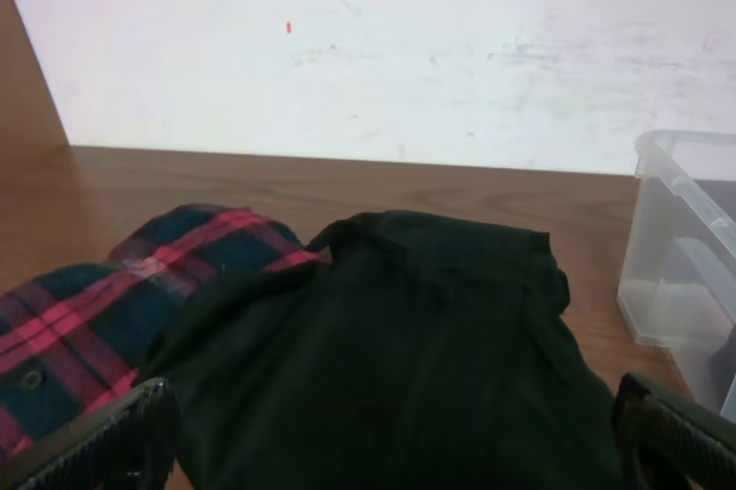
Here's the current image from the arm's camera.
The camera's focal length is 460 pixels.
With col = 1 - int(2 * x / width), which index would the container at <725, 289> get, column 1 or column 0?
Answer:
Column 0.
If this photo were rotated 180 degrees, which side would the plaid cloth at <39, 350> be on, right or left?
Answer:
Right.
